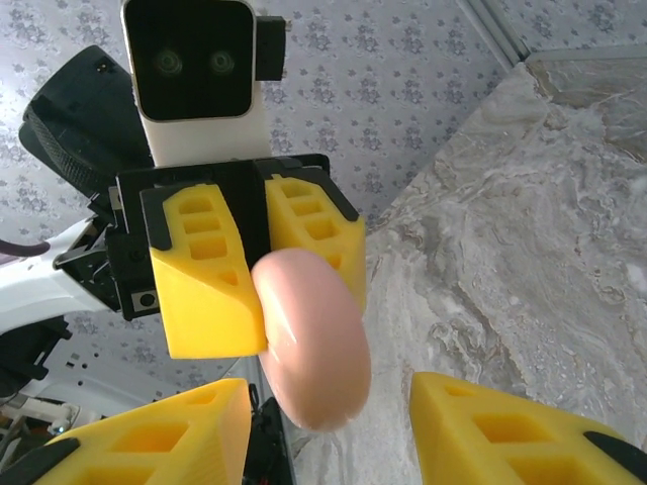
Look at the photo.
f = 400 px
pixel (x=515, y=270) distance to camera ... 18in
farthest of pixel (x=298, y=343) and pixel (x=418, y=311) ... pixel (x=418, y=311)
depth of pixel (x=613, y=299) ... 14in
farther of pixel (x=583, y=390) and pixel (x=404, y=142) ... pixel (x=404, y=142)
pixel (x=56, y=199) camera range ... 26in
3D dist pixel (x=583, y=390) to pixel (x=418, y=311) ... 9in
